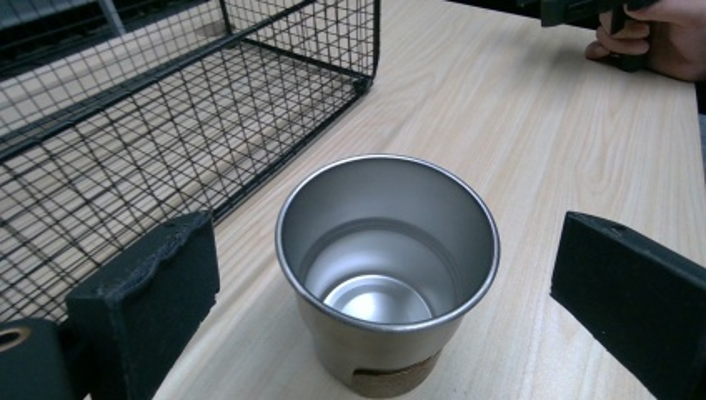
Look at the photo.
Tell me how far into the scene pixel (137, 60) sits, measured from the camera. Measure in cm. Just the number. 39.8
Find the cup. Give the pixel, then the depth in cm. (387, 275), 20.7 cm
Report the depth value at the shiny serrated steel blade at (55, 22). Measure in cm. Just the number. shiny serrated steel blade not found
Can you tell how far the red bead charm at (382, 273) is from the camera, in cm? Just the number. not in frame
What is the distance between the camera and pixel (363, 129), in cm? Just the number. 31.3
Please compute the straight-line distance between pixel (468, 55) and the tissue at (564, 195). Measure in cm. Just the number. not found
